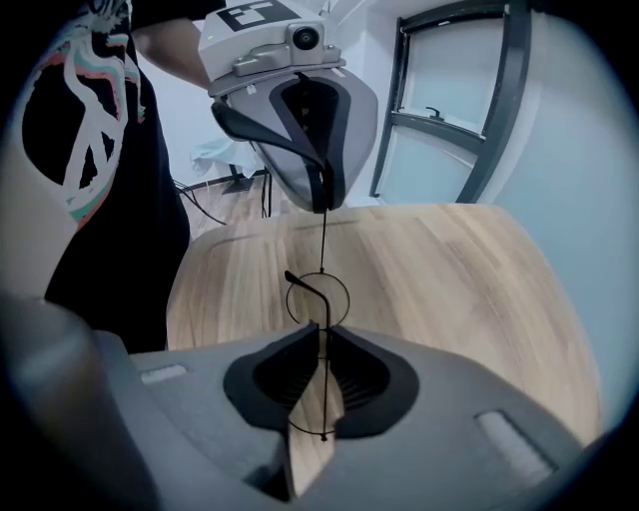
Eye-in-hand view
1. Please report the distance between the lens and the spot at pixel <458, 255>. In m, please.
0.167m.
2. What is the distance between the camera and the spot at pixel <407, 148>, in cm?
99.8cm.
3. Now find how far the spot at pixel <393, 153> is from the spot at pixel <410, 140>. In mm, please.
254mm.
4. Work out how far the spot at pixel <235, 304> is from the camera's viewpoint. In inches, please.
4.8in.
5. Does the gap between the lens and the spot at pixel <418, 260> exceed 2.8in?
Yes.
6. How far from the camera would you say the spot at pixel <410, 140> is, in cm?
93.7cm.
